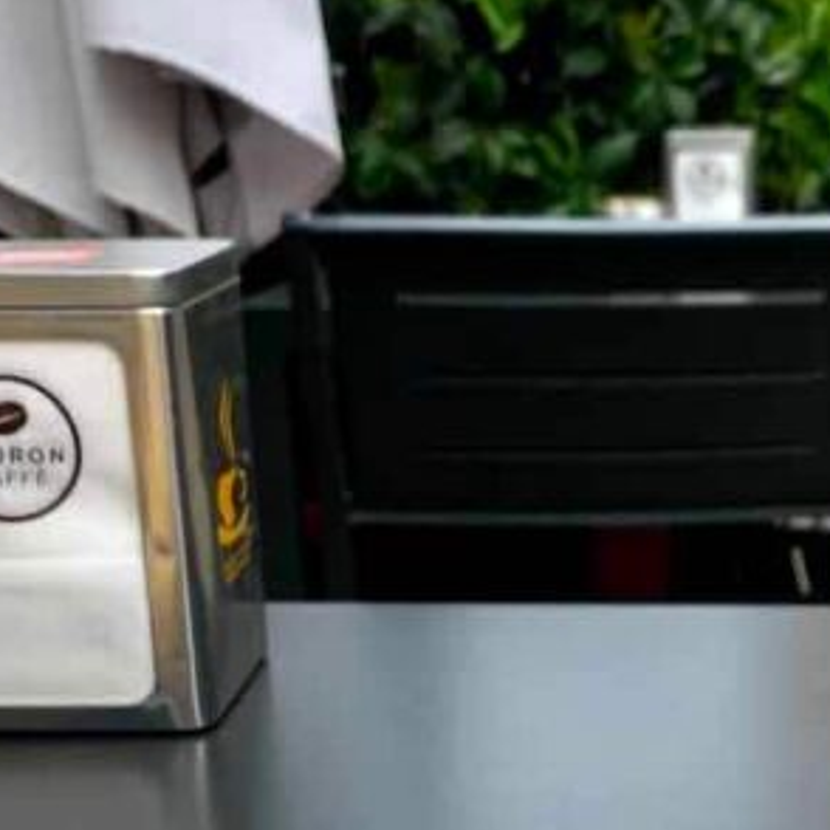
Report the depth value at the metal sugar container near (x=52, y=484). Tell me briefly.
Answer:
About 755 millimetres from the camera.
